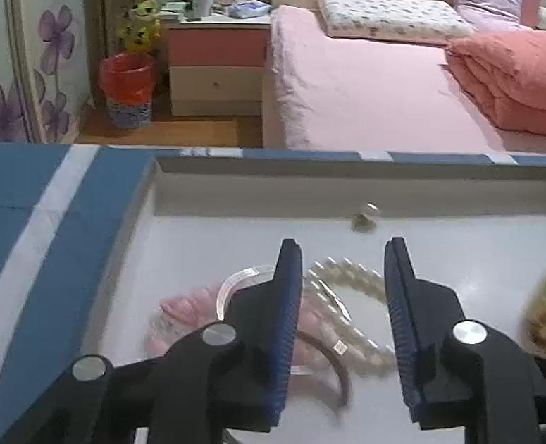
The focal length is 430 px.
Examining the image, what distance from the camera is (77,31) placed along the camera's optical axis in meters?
1.677

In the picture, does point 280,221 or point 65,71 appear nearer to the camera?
point 280,221

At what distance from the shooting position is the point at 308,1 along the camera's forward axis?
73.74 inches

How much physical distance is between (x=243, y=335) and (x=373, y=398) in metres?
0.138

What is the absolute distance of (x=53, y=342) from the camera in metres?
0.212

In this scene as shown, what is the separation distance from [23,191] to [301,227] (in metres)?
0.224

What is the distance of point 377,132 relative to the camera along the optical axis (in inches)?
41.08

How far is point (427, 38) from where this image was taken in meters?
1.583

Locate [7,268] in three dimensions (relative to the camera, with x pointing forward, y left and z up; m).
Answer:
(0.249, 0.177, -0.038)

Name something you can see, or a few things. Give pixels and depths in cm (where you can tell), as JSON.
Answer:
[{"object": "pink bed", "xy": [380, 89], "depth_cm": 123.5}, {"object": "shallow white tray", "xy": [485, 173], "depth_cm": 30.5}, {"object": "nightstand", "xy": [214, 60], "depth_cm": 179.0}, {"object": "pearl strand", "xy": [355, 280]}]

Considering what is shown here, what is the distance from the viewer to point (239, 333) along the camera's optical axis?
0.276 ft

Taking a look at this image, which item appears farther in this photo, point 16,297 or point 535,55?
point 535,55

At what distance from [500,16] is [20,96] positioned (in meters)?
2.171

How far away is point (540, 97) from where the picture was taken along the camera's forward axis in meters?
0.967

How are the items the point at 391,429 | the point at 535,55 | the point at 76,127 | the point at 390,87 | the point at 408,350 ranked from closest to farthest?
the point at 408,350 < the point at 391,429 < the point at 535,55 < the point at 390,87 < the point at 76,127

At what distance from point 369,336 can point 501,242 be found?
5.27 inches

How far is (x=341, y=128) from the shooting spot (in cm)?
104.3

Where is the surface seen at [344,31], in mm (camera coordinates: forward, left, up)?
(1577, -270, 749)
